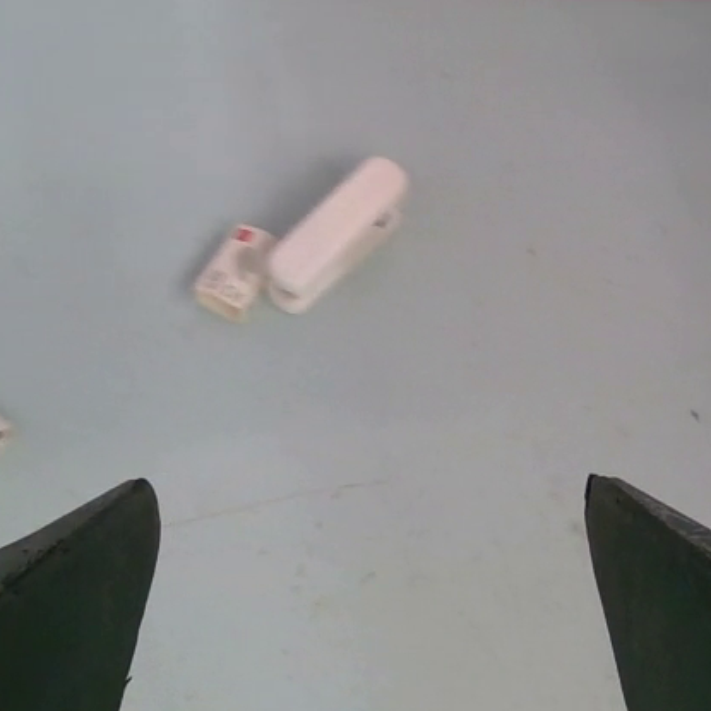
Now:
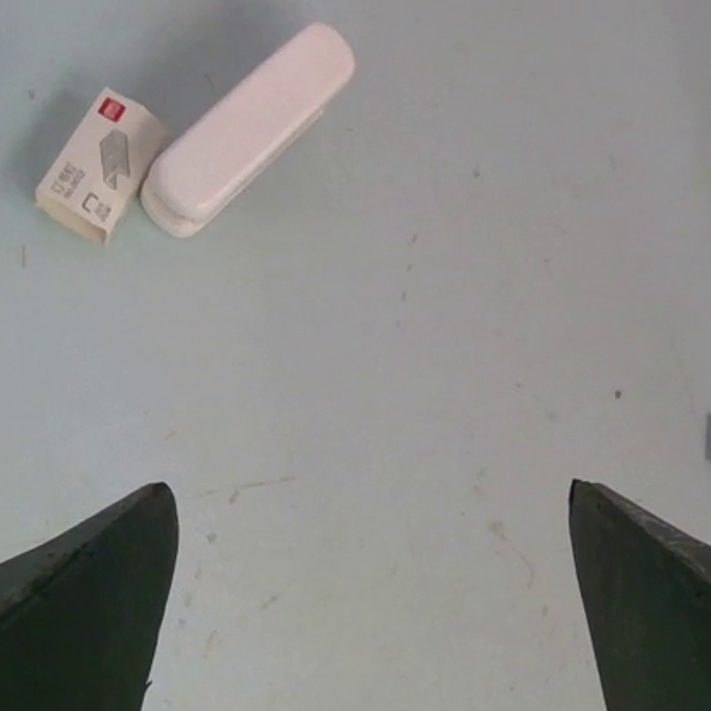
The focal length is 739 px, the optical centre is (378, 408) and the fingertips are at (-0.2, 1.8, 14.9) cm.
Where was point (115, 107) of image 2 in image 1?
[245, 233]
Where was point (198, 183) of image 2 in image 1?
[296, 267]
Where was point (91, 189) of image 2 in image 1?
[229, 282]
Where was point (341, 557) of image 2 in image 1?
[428, 545]
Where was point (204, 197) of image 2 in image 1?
[301, 276]
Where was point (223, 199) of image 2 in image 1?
[318, 279]
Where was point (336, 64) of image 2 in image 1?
[391, 180]
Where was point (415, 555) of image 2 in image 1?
[496, 547]
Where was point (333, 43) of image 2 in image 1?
[387, 167]
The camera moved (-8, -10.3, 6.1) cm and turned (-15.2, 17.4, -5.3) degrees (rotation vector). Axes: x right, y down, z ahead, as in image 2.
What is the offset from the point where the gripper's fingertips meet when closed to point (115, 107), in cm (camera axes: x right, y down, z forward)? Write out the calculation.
In image 1: (245, 233)
Lens distortion: small
With the camera's turn undone = (245, 233) rotated by (15.2, -17.4, 5.3) degrees = (-10, -58)
Shift in y = -58 - 107 = -165 px
Pixels from centre = -58 - 408 = -466 px
Depth = (focal length * move down - pixels from centre * move ahead) / shift = (739 * (-10.3) - (-466) * 6.1) / (-165) = (-7611.7 - (-2842.6)) / (-165) = -4769.1 / (-165) = 28.9 cm
Right of the camera ≈ -10.4 cm
Down from the camera ≈ -11.9 cm
Offset = (right, down, depth) - fingertips = (-10.4, -11.9, 28.9) - (-0.2, 1.8, 14.9) = (-10.2, -13.7, 14.0) cm
If I closed now, would that point be between the fingertips? no
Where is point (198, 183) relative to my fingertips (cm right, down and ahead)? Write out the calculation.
In image 1: (296, 267)
Lens distortion: small
With the camera's turn undone = (296, 267) rotated by (15.2, -17.4, 5.3) degrees = (58, 2)
Shift in y = 2 - 183 = -181 px
Pixels from centre = 2 - 408 = -406 px
Depth = (focal length * move down - pixels from centre * move ahead) / shift = (739 * (-10.3) - (-406) * 6.1) / (-181) = (-7611.7 - (-2476.6)) / (-181) = -5135.1 / (-181) = 28.4 cm
Right of the camera = (x - centre x) * depth / focal length = (198 - 378) * 28.4 / 739 = -6.9 cm
Down from the camera = (y - centre y) * depth / focal length = (183 - 408) * 28.4 / 739 = -8.6 cm
Offset = (right, down, depth) - fingertips = (-6.9, -8.6, 28.4) - (-0.2, 1.8, 14.9) = (-6.7, -10.4, 13.5) cm
If I closed now, would that point be between the fingertips? no
